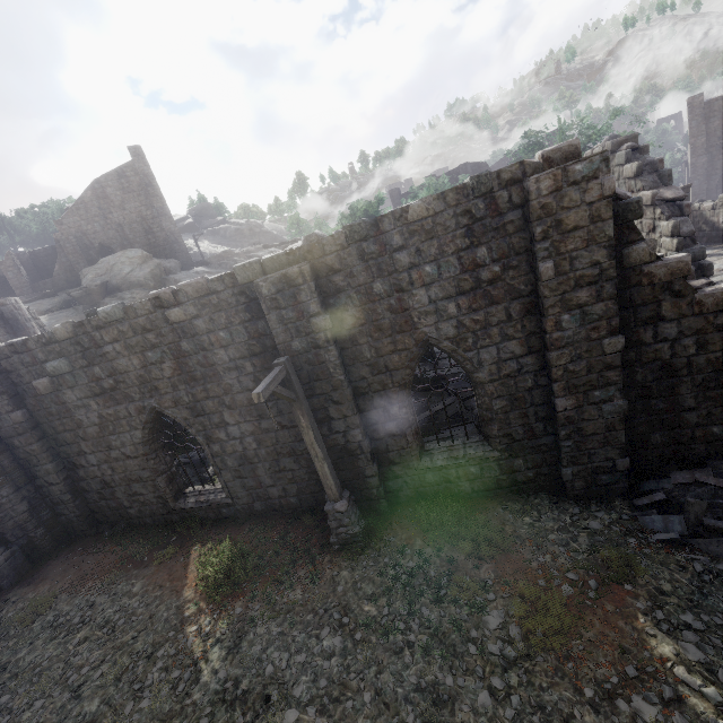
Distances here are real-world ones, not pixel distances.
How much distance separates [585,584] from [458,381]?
850 cm

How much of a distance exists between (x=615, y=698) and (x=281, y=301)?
839cm

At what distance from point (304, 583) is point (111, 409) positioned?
701cm

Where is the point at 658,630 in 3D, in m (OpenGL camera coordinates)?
(4.63, -4.21, -5.64)

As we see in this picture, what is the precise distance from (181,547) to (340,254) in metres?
9.06

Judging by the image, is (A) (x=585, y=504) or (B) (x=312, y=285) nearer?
(B) (x=312, y=285)

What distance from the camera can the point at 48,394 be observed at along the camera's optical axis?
10.2 m

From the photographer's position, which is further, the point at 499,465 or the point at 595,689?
the point at 499,465

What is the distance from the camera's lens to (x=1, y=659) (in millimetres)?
8000

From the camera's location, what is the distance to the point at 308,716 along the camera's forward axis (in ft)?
18.5

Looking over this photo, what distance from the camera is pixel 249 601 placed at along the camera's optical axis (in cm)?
779

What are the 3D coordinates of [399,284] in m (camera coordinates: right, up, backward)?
(0.79, 1.61, -7.54)

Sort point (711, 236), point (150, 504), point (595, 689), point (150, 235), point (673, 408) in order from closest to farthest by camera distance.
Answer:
point (595, 689), point (673, 408), point (150, 504), point (711, 236), point (150, 235)

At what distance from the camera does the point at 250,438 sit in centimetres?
959

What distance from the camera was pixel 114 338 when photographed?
9.16 metres

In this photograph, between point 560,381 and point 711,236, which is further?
point 711,236

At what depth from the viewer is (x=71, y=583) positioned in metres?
9.74

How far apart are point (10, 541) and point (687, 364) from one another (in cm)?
1807

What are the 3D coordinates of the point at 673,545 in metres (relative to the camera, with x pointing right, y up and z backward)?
(5.94, -3.49, -6.88)

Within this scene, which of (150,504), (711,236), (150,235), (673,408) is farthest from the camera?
(150,235)

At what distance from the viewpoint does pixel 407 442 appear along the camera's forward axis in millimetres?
8961

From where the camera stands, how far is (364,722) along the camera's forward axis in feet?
17.8

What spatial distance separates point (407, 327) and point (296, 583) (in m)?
6.14
